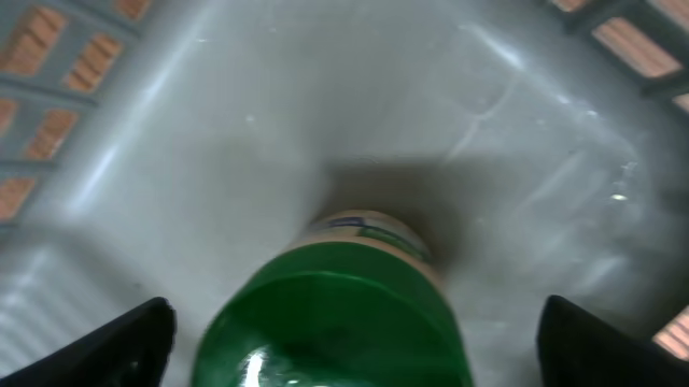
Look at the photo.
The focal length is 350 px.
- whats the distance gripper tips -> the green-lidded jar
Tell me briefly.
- approx 19 millimeters
